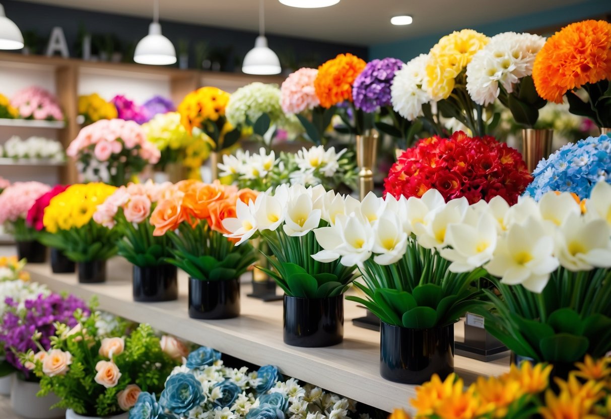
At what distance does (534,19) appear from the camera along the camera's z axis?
6363mm

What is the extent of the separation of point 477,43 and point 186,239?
0.85 meters

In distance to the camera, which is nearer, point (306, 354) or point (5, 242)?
point (306, 354)

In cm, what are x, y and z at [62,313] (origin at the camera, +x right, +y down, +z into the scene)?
(-68, 29, 174)

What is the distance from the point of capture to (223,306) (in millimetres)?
1546

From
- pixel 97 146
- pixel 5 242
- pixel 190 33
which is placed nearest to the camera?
pixel 97 146

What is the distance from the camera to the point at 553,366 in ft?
2.61

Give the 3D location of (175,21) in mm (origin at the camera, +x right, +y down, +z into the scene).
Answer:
(-1359, -1962, 6492)

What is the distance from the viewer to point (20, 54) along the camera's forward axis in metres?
5.16

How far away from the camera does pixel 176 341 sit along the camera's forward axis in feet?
5.26

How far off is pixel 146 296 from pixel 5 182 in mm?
1728

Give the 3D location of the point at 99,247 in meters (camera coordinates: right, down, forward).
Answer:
(-0.71, 0.13, 2.15)

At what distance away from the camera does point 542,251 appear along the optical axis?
2.34 ft

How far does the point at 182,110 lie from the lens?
2.32 metres

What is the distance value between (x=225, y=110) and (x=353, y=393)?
55.7 inches

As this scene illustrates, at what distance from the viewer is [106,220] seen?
1842mm

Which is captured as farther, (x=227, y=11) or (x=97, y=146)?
(x=227, y=11)

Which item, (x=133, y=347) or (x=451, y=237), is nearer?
(x=451, y=237)

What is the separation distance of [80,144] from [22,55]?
3.12m

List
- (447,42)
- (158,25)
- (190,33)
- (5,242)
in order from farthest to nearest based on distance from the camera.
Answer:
1. (190,33)
2. (5,242)
3. (158,25)
4. (447,42)

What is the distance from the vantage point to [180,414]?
3.96 ft

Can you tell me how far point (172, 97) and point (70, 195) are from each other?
430cm

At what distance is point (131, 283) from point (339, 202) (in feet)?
4.25
